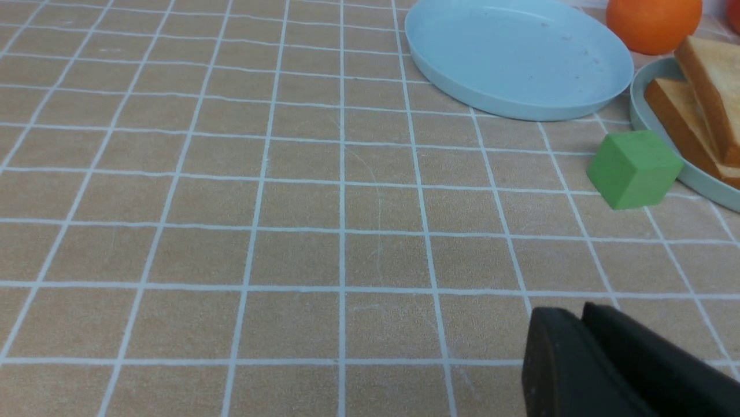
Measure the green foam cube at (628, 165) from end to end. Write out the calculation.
Real size ≈ 5.3 cm
Edges: (603, 139), (662, 199)
Size in pixels = √((662 − 603)² + (199 − 139)²) = 84 px
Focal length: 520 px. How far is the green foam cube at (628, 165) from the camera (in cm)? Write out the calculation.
Distance from the camera = focal length × real size / size in pixels = 520 × 5.3 / 84 = 32.8 cm
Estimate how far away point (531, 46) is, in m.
0.459
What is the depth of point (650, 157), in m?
0.308
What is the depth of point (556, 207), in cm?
32.7
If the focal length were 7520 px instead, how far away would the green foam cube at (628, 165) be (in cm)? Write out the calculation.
Distance from the camera = focal length × real size / size in pixels = 7520 × 5.3 / 84 = 474.5 cm
